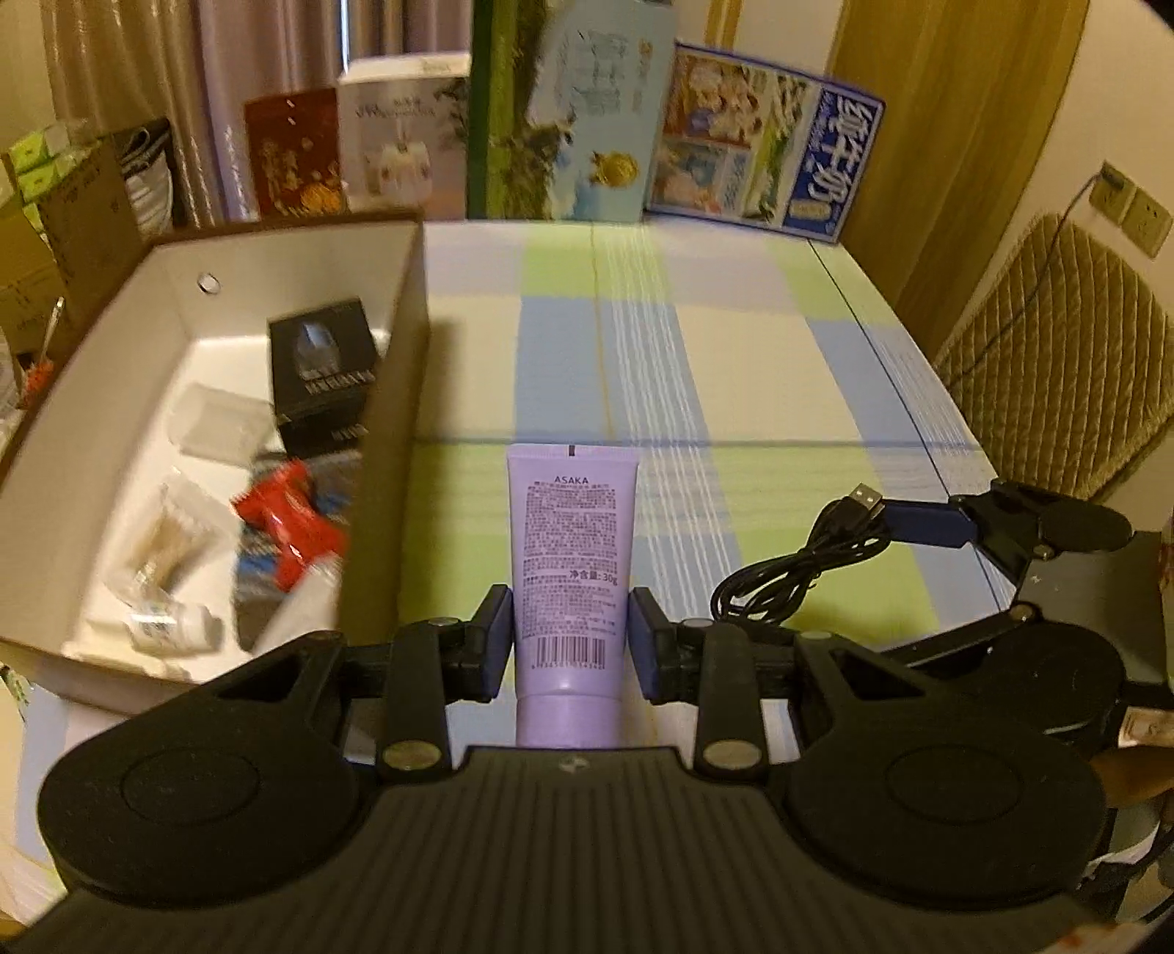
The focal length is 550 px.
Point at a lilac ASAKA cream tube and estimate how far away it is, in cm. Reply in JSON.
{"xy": [571, 558], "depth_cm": 15.0}
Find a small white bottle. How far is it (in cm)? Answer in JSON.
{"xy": [173, 628], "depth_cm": 23.2}
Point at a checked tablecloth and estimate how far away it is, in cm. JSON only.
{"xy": [771, 353], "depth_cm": 47.1}
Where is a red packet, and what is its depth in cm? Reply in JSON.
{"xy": [290, 522], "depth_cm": 26.9}
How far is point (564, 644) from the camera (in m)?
0.138
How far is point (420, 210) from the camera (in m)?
0.352
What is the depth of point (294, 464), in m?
0.292
